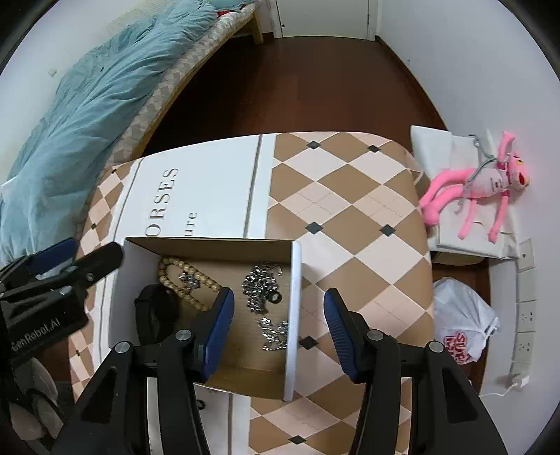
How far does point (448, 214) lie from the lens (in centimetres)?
44.9

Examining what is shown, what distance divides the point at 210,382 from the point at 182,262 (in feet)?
0.462

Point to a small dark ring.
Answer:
(275, 298)

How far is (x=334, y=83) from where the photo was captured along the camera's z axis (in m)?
0.984

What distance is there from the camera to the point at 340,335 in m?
0.085

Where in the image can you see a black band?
(154, 312)

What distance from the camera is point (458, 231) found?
43.1cm

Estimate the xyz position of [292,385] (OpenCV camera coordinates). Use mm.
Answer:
(9, 101, 122)

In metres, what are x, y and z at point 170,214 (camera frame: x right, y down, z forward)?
(-0.147, -0.032, 0.267)

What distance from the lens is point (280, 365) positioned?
0.190 metres

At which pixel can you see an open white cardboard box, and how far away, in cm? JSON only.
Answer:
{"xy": [296, 280], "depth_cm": 14.6}

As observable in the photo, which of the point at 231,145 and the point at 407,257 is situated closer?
the point at 407,257

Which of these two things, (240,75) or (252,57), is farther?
(252,57)

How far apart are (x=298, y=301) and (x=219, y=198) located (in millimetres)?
177

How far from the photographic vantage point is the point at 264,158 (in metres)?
0.275

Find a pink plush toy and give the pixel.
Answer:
(480, 186)

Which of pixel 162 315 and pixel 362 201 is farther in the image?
pixel 362 201

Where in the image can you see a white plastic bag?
(462, 333)

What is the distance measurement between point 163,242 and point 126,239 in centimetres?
4.6

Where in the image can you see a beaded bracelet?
(175, 271)

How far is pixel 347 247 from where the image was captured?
0.725 feet

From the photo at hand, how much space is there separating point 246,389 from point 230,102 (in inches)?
50.49

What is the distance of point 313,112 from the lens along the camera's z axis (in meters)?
0.911
